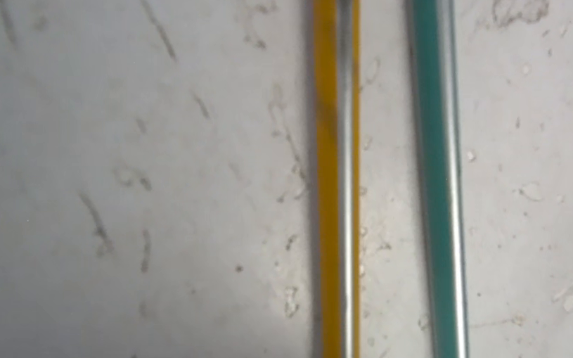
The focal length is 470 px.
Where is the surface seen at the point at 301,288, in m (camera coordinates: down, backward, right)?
(0.018, -0.084, 0.003)

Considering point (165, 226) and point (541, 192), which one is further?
point (541, 192)

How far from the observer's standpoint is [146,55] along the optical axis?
6.9cm

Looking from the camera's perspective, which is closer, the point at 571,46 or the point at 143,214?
the point at 143,214

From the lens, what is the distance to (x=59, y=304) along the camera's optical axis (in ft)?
0.237

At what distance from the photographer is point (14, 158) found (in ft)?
0.220

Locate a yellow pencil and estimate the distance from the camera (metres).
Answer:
(338, 208), 0.082 metres

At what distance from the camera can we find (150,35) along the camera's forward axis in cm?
6.9

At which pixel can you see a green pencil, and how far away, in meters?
(438,171), 0.086 meters

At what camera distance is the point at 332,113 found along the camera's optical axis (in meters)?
0.079

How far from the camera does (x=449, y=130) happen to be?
0.084m

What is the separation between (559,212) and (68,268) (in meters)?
0.100

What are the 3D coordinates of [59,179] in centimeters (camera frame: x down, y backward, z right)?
(0.0, -6.9, -2.9)

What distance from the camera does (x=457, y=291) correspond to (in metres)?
0.092

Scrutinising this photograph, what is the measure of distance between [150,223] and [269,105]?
2.4cm

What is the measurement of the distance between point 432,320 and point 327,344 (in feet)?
0.081

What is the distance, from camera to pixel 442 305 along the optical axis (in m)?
0.093

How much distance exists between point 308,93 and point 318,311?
37 mm
